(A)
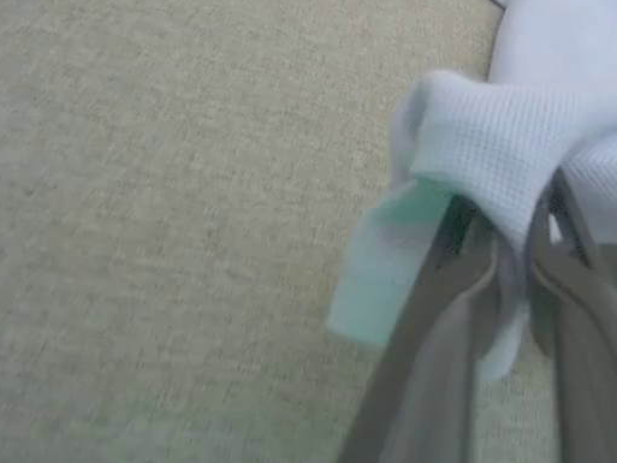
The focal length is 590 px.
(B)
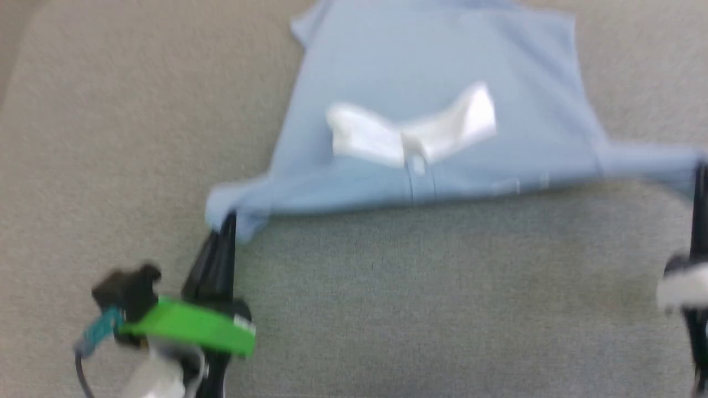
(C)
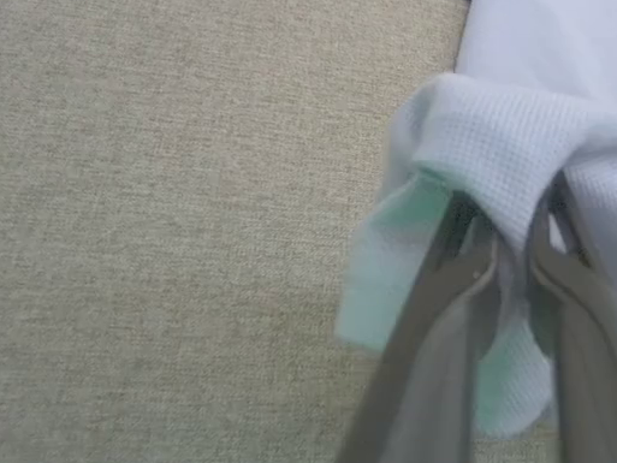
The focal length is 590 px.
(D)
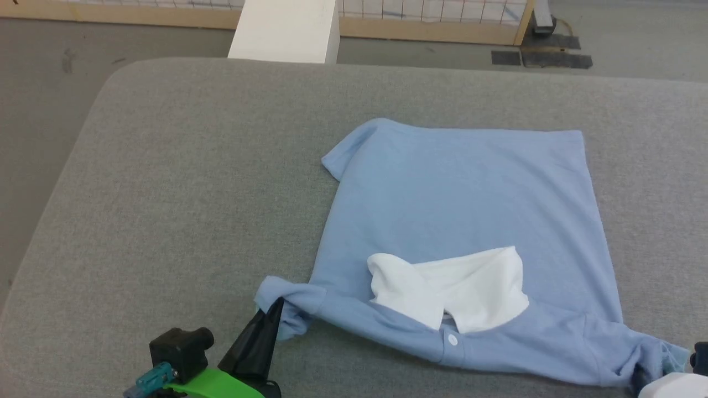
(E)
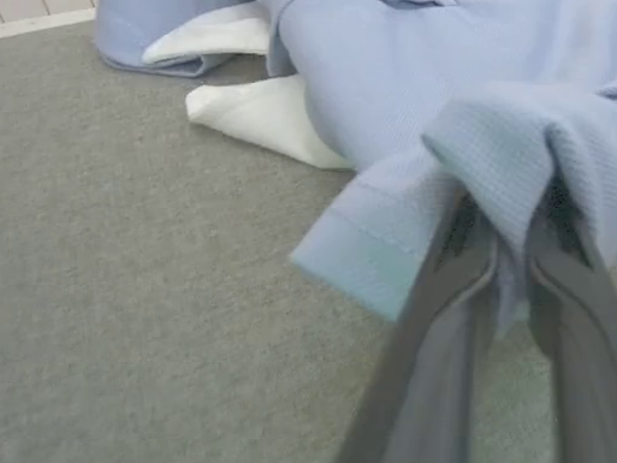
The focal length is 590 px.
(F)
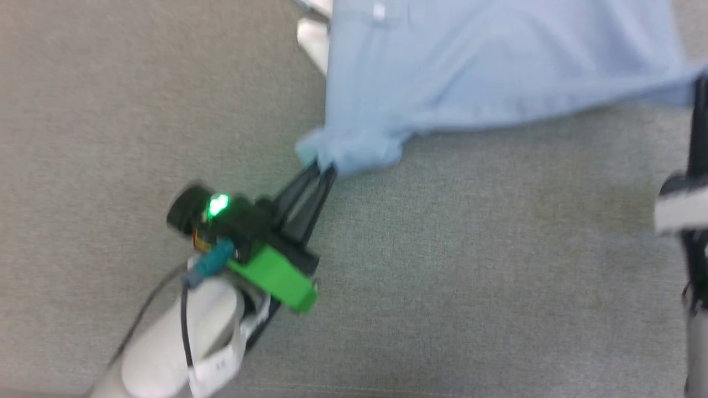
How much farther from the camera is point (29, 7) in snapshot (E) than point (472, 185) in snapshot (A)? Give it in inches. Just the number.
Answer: 27
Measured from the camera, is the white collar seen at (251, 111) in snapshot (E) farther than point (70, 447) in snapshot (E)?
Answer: Yes
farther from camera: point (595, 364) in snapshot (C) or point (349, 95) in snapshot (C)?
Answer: point (349, 95) in snapshot (C)
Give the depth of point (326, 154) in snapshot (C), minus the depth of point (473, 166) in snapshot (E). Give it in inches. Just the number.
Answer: 6
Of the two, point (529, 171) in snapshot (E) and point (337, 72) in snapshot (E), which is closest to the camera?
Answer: point (529, 171) in snapshot (E)
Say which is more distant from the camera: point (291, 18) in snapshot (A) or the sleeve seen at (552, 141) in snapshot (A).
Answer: point (291, 18) in snapshot (A)
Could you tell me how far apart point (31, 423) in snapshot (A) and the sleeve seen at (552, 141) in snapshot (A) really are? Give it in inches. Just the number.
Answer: 5
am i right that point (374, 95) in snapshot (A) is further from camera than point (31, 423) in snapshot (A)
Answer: Yes
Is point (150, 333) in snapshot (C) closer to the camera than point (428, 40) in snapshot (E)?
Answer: Yes
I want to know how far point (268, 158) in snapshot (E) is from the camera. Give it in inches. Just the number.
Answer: 8
